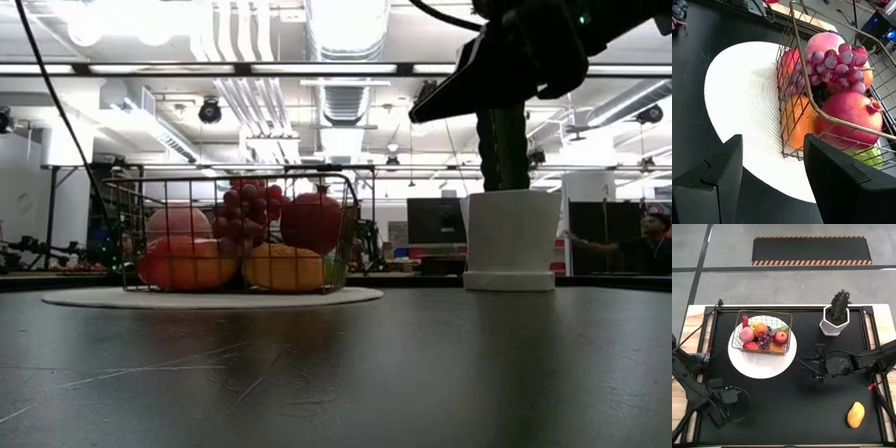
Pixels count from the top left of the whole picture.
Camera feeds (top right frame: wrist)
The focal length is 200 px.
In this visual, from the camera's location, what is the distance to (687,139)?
24.7 cm

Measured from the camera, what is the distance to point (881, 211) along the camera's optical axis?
5.3cm

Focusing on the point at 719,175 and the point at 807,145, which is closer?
the point at 719,175

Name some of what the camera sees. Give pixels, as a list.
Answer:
- red fruit (848, 118)

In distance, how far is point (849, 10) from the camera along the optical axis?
13.157ft

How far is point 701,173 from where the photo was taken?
0.062 meters

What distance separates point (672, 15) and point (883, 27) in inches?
128.71

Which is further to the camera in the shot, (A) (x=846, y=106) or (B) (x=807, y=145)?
(A) (x=846, y=106)

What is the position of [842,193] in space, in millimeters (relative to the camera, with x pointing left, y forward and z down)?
(-19, 70, 27)

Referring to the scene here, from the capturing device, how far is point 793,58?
341 millimetres

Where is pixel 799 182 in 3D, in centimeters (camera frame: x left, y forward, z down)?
(-2.1, 28.7, 9.8)

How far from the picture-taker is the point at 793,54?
0.347m

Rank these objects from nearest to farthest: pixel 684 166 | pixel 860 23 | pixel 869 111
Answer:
pixel 684 166 < pixel 869 111 < pixel 860 23

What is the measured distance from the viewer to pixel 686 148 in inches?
9.43

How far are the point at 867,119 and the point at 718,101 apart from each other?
0.681ft

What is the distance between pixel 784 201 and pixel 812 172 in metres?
0.189

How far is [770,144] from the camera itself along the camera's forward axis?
0.991 ft

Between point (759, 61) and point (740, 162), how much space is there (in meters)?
0.354
